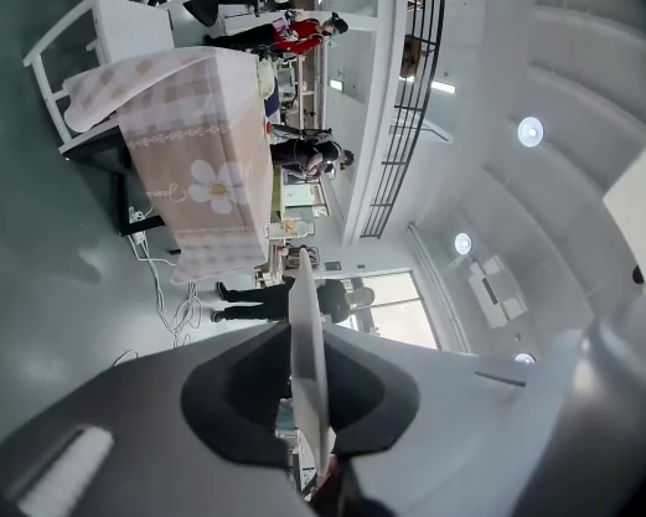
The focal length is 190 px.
The z-distance from the camera to the plate at column 308, row 347 is 10 centimetres.
The z-distance from the camera to pixel column 174, row 249 is 104 centimetres.
The z-distance from the camera to the table at column 199, row 153 is 32 centimetres.
The z-distance from the camera to pixel column 450, row 164 is 403 centimetres.
The z-distance from the camera to pixel column 285, row 75 is 205 centimetres.
The z-distance from the camera to pixel column 301, row 198 is 620 centimetres.
